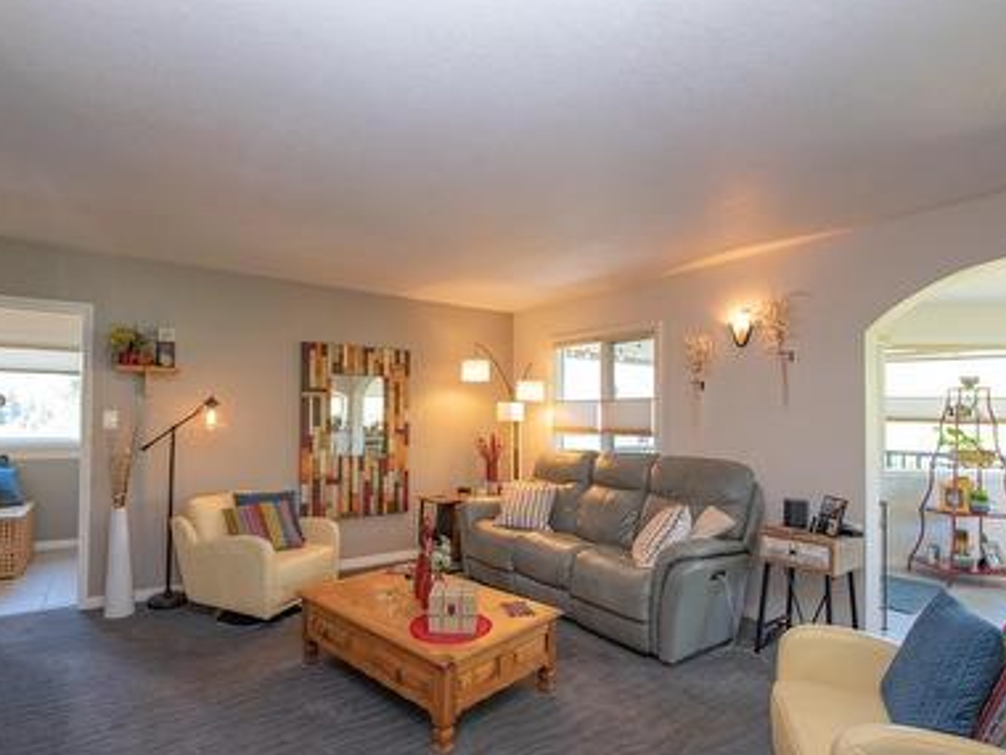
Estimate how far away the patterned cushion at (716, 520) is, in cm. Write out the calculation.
Endpoints: (693, 524), (735, 524)
Actual size ≈ 25.5 cm
Apparent size = 735 - 693 = 42 px
Focal length ≈ 550 px
Distance = focal length * actual size / apparent size = 550 * 25.5 / 42 = 333.9 cm
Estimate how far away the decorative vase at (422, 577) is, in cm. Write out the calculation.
Endpoints: (424, 552), (422, 609)
Actual size ≈ 28.6 cm
Apparent size = sqrt((424 - 422)^2 + (609 - 552)^2) = 57 px
Distance = focal length * actual size / apparent size = 550 * 28.6 / 57 = 276.0 cm
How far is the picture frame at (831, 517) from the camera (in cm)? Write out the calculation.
Endpoints: (833, 495), (825, 535)
Actual size ≈ 22.8 cm
Apparent size = sqrt((833 - 825)^2 + (535 - 495)^2) = 41 px
Distance = focal length * actual size / apparent size = 550 * 22.8 / 41 = 305.9 cm
